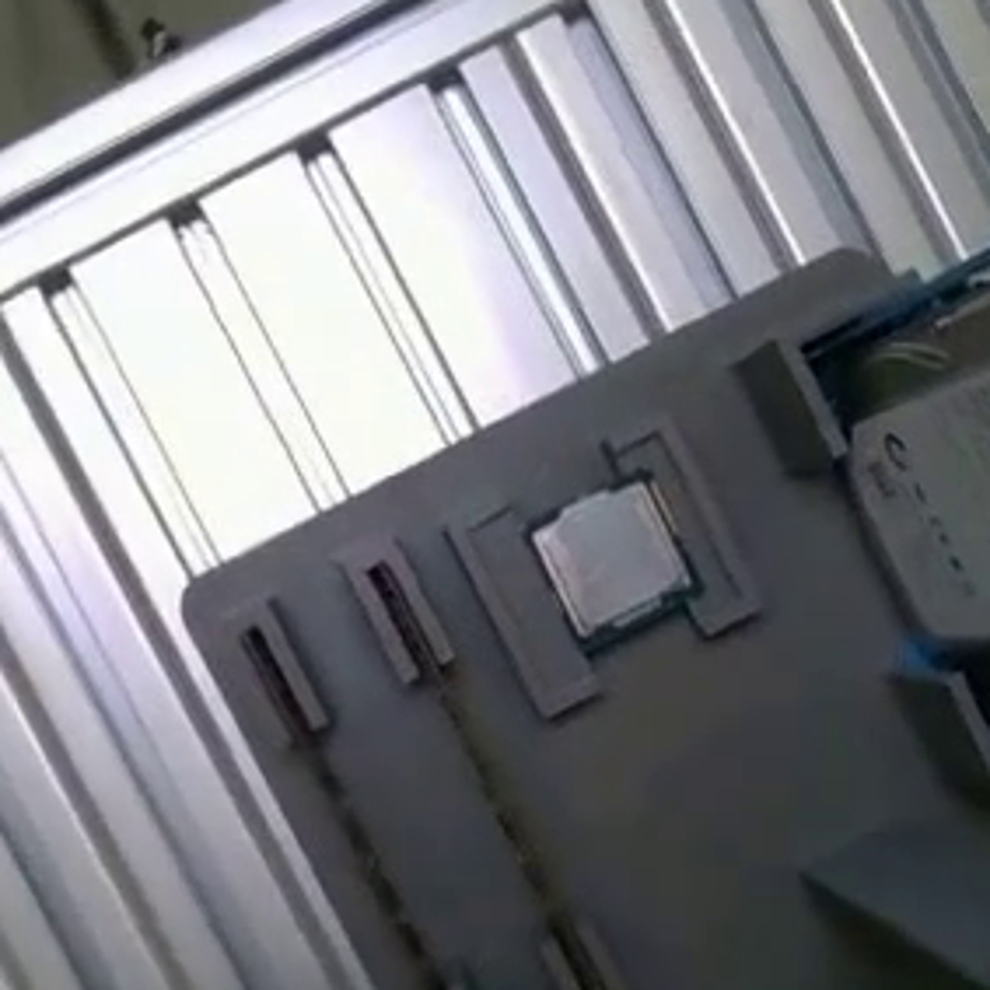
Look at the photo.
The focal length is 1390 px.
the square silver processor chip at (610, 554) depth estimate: 35.6 centimetres.
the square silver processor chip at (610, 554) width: 3.3 centimetres.
